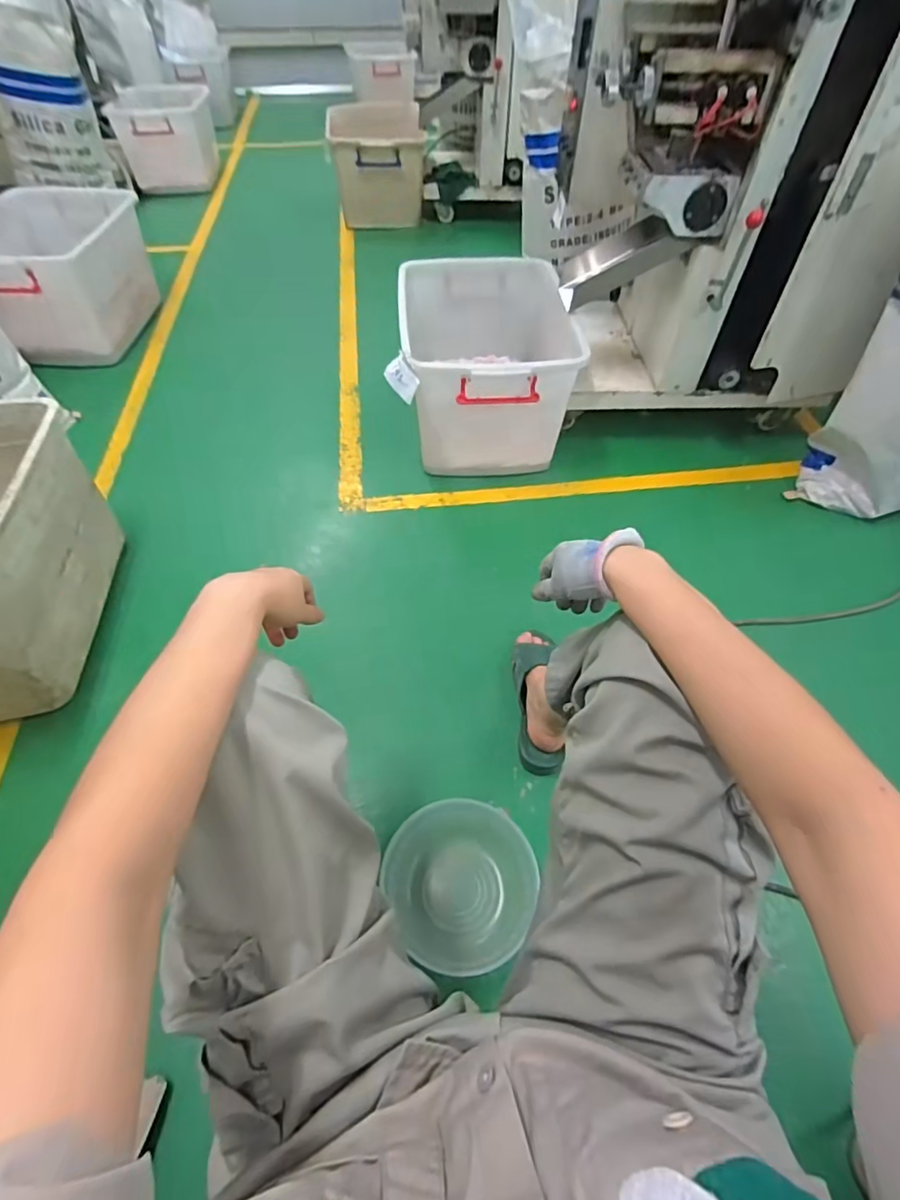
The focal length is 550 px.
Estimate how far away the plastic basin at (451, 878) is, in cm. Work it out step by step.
Edge pixels: (460, 799), (460, 978)
Physical span: about 25.9 cm
Span in pixels = 978 - 799 = 179 px
Distance from the camera = focal length * physical span / span in pixels = 550 * 25.9 / 179 = 79.6 cm
